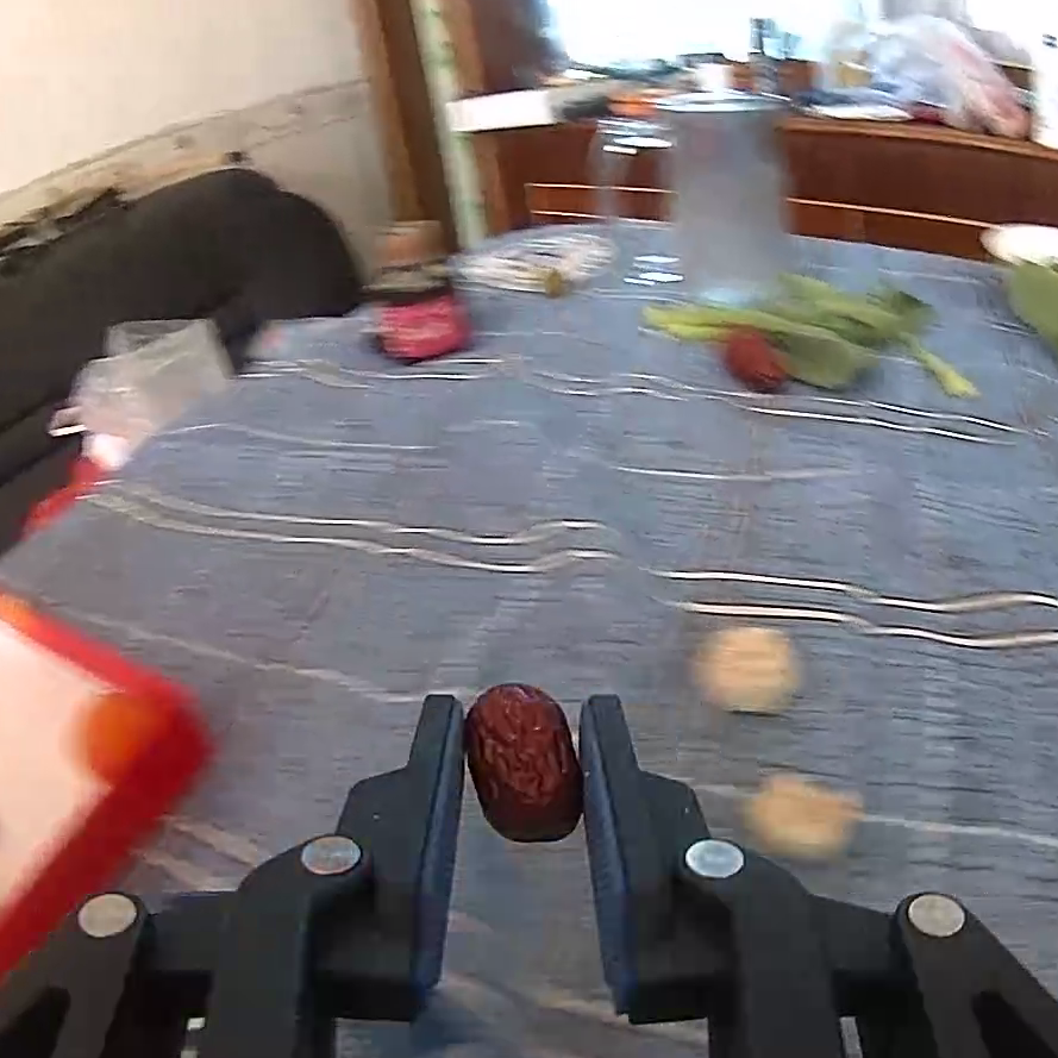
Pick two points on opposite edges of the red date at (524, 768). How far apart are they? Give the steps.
Real size ~ 2.7 cm
Edges: (503, 685), (542, 840)
Apparent size = sqrt((542 - 503)**2 + (840 - 685)**2) = 160 px
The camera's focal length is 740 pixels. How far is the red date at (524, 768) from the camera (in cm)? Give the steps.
Depth = focal length * real size / apparent size = 740 * 2.7 / 160 = 12.5 cm
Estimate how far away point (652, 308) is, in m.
0.457
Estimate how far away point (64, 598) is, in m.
0.309
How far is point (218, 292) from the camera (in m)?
1.142
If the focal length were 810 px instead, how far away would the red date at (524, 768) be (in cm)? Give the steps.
Depth = focal length * real size / apparent size = 810 * 2.7 / 160 = 13.7 cm
